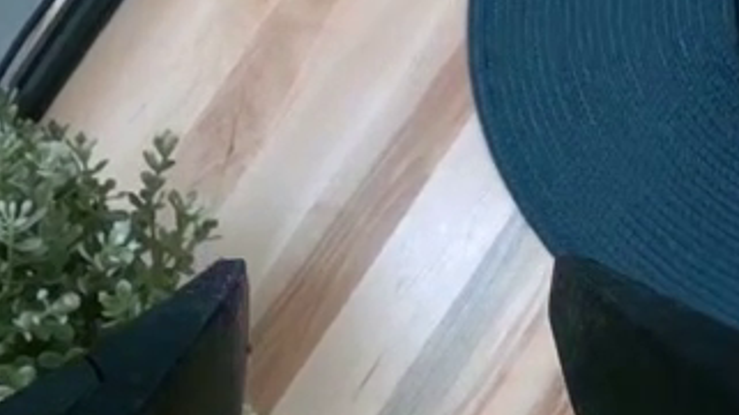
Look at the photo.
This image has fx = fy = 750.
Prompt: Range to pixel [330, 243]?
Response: 0.387 metres

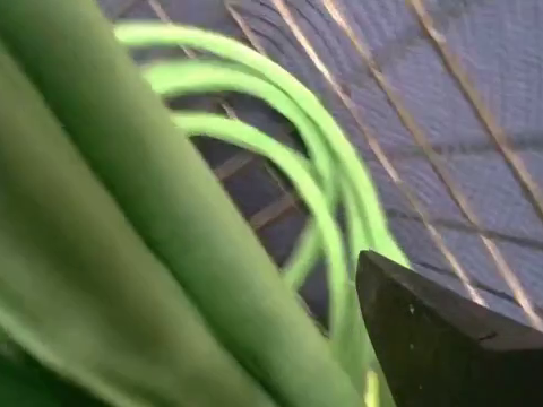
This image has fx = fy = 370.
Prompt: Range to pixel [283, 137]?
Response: 0.166 metres

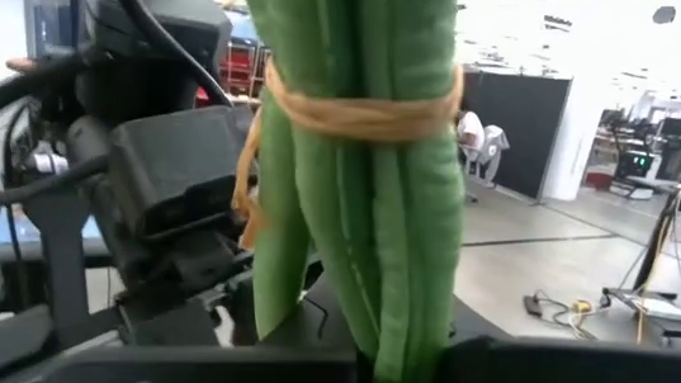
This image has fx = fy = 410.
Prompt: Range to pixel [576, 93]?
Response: 4.438 metres

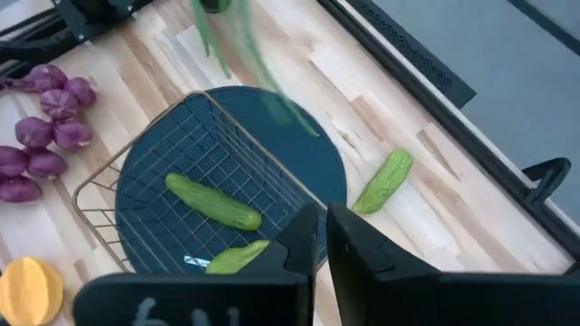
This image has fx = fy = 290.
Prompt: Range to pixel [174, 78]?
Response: 0.556 metres

